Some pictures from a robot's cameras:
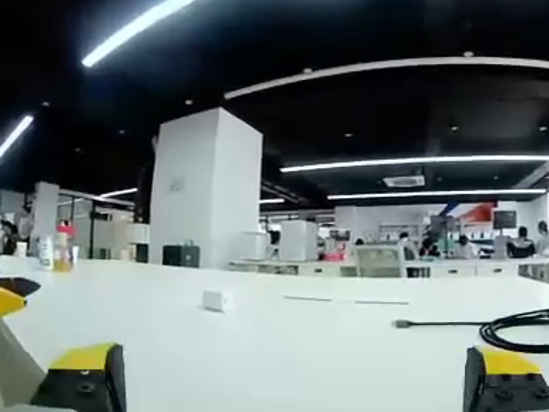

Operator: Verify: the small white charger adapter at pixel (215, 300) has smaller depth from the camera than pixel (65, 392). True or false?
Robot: false
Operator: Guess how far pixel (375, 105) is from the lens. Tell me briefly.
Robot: Along the camera's viewing axis, pixel (375, 105) is 3.61 meters out.
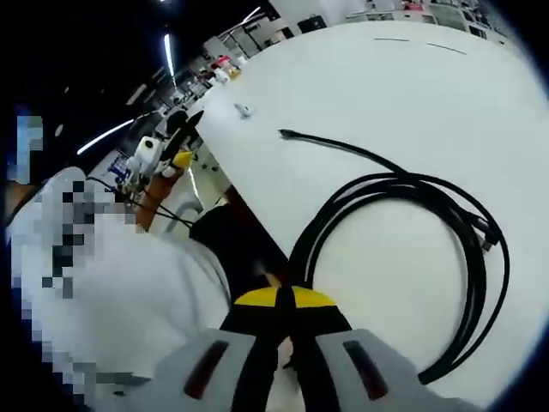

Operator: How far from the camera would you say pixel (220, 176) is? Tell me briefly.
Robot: The camera sees pixel (220, 176) at a depth of 1.91 meters.
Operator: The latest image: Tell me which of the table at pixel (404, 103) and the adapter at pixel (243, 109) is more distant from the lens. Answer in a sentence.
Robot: Of the table at pixel (404, 103) and the adapter at pixel (243, 109), the more distant from the viewpoint is the adapter.
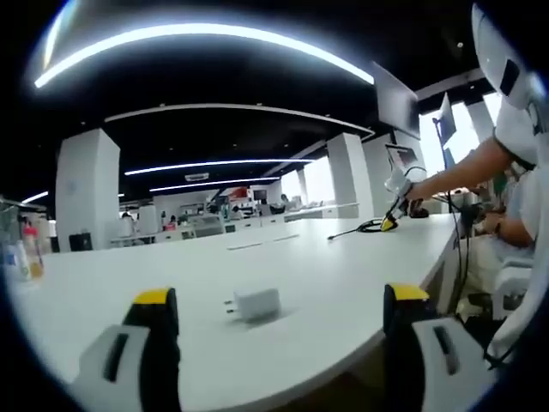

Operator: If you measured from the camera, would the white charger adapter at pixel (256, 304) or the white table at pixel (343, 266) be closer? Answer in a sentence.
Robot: Of the white charger adapter at pixel (256, 304) and the white table at pixel (343, 266), nearest the camera position is the white charger adapter.
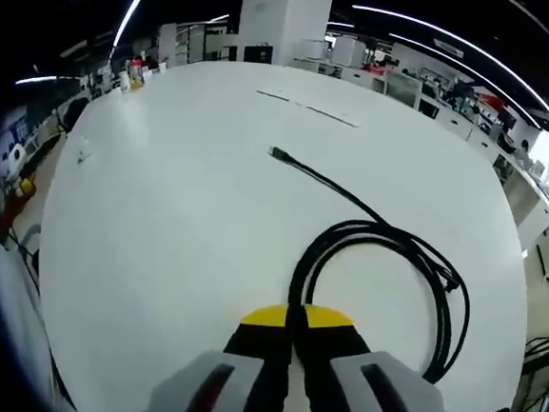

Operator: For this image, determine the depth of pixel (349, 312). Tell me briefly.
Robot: In camera coordinates, pixel (349, 312) has a depth of 0.12 meters.
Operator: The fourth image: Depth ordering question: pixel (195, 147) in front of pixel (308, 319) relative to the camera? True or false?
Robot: false
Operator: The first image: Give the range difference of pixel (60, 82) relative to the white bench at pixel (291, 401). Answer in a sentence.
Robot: The additional distance from the camera to pixel (60, 82), beyond the white bench at pixel (291, 401), is 2.60 meters.
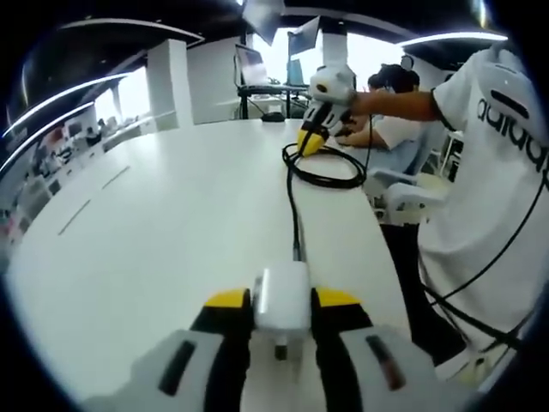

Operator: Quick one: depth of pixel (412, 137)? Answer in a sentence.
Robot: From the look of it, pixel (412, 137) is 0.62 meters from the camera.
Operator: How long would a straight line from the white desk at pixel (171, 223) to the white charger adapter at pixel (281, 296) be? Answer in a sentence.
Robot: The segment joining the white desk at pixel (171, 223) and the white charger adapter at pixel (281, 296) has a length of 0.17 meters.
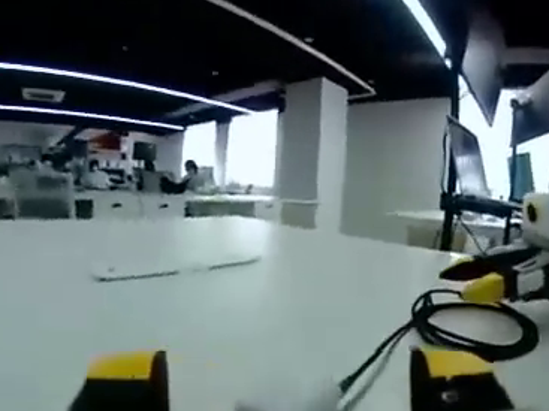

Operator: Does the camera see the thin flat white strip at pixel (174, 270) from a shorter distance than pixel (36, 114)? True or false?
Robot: true
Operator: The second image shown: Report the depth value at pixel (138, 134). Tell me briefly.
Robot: In camera coordinates, pixel (138, 134) has a depth of 4.19 meters.
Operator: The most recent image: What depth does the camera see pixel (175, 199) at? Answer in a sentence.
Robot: Relative to the camera, pixel (175, 199) sits at a depth of 2.94 meters.
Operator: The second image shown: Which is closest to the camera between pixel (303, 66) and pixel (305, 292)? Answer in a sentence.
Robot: Of pixel (303, 66) and pixel (305, 292), the shallower in depth is pixel (305, 292).
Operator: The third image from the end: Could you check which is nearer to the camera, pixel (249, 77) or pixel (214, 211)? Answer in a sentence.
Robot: Comparing pixel (249, 77) with pixel (214, 211), the nearer to the camera is pixel (214, 211).
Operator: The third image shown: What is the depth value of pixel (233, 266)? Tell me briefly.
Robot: The z-distance from the camera to pixel (233, 266) is 0.42 meters.
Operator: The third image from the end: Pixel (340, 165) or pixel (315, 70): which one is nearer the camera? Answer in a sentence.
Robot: For pixel (340, 165) versus pixel (315, 70), closer to the camera is pixel (340, 165).
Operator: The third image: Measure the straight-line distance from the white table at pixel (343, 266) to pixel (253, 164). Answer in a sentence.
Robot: The distance separating the white table at pixel (343, 266) and pixel (253, 164) is roughly 6.02 meters.
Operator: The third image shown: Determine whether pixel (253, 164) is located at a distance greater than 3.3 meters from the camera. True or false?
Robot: true
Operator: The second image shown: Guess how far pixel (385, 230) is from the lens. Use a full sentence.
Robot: The distance between the camera and pixel (385, 230) comes out to 0.11 meters.
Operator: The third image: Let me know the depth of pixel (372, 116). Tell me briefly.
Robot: Looking through the camera, pixel (372, 116) is about 3.76 meters away.
